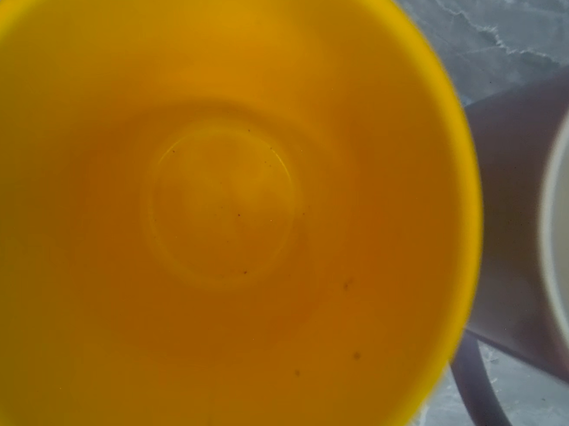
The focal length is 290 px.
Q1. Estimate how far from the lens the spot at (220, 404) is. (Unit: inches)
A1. 2.7 inches

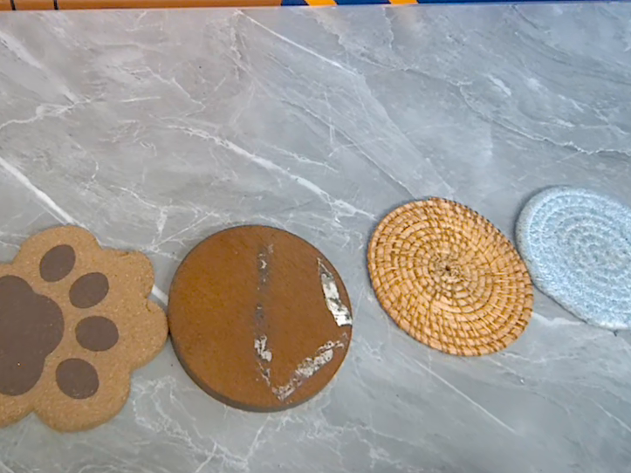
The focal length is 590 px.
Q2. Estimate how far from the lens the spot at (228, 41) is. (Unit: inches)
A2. 18.7 inches

